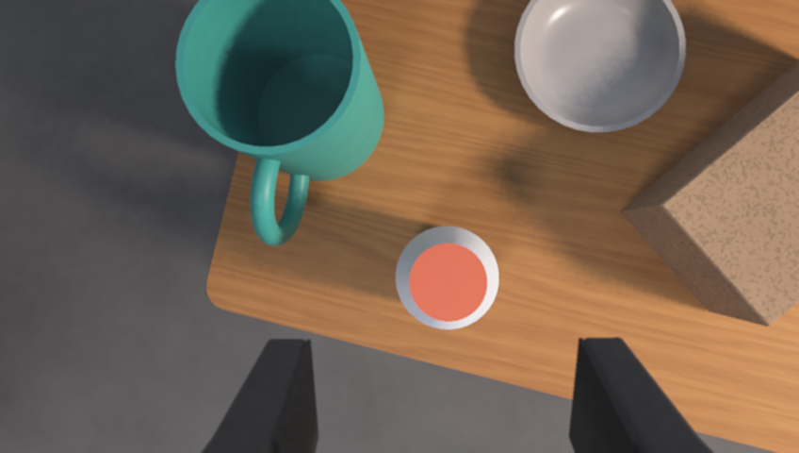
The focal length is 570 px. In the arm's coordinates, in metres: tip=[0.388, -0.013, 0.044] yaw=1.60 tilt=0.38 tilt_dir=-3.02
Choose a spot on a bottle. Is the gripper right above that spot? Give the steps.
Bottle: at (447, 277)
Going straight down, the gripper lands at: (439, 316)
Error right in the picture ≈ 0.003 m
Error up in the picture ≈ 0.015 m
Picture right, in the arm's axes = (cos(yaw), sin(yaw)) = (cos(1.60), sin(1.60)) = (-0.029, 1.000)
Picture up, in the arm's axes = (-sin(yaw), cos(yaw)) = (-1.000, -0.029)
Move = error right · picture right + error up · picture up = 0.003 · (-0.029, 1.000) + 0.015 · (-1.000, -0.029) = (-0.015, 0.003) m
Target = tip + move = (0.388, -0.013) + (-0.015, 0.003) = (0.373, -0.010) m
Length of the move = √((-0.015)² + 0.003²) = 0.015 m
Lined up (within 0.02 m)? 0.015 < 0.02, so yes
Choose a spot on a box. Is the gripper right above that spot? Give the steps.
Box: at (734, 210)
Going straight down, the gripper lands at: (439, 316)
Error right in the picture ≈ 0.130 m
Error up in the picture ≈ 0.041 m
Picture right, in the arm's axes = (cos(yaw), sin(yaw)) = (cos(1.60), sin(1.60)) = (-0.029, 1.000)
Picture up, in the arm's axes = (-sin(yaw), cos(yaw)) = (-1.000, -0.029)
Move = error right · picture right + error up · picture up = 0.130 · (-0.029, 1.000) + 0.041 · (-1.000, -0.029) = (-0.045, 0.129) m
Target = tip + move = (0.388, -0.013) + (-0.045, 0.129) = (0.343, 0.116) m
Length of the move = √((-0.045)² + 0.129²) = 0.137 m
Lined up (within 0.02 m)? 0.137 ≥ 0.02, so no
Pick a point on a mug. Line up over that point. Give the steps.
Mug: at (281, 95)
Going straight down, the gripper lands at: (439, 316)
Error right in the picture ≈ -0.087 m
Error up in the picture ≈ 0.112 m
Picture right, in the arm's axes = (cos(yaw), sin(yaw)) = (cos(1.60), sin(1.60)) = (-0.029, 1.000)
Picture up, in the arm's axes = (-sin(yaw), cos(yaw)) = (-1.000, -0.029)
Move = error right · picture right + error up · picture up = -0.087 · (-0.029, 1.000) + 0.112 · (-1.000, -0.029) = (-0.109, -0.090) m
Target = tip + move = (0.388, -0.013) + (-0.109, -0.090) = (0.279, -0.103) m
Length of the move = √((-0.109)² + (-0.090)²) = 0.141 m
Lined up before the move (within 0.02 m)? 0.141 ≥ 0.02, so no
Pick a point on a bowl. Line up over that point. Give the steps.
Bowl: at (599, 59)
Going straight down, the gripper lands at: (439, 316)
Error right in the picture ≈ 0.089 m
Error up in the picture ≈ 0.126 m
Picture right, in the arm's axes = (cos(yaw), sin(yaw)) = (cos(1.60), sin(1.60)) = (-0.029, 1.000)
Picture up, in the arm's axes = (-sin(yaw), cos(yaw)) = (-1.000, -0.029)
Move = error right · picture right + error up · picture up = 0.089 · (-0.029, 1.000) + 0.126 · (-1.000, -0.029) = (-0.129, 0.085) m
Target = tip + move = (0.388, -0.013) + (-0.129, 0.085) = (0.259, 0.072) m
Length of the move = √((-0.129)² + 0.085²) = 0.154 m
Lined up before the move (within 0.02 m)? 0.154 ≥ 0.02, so no
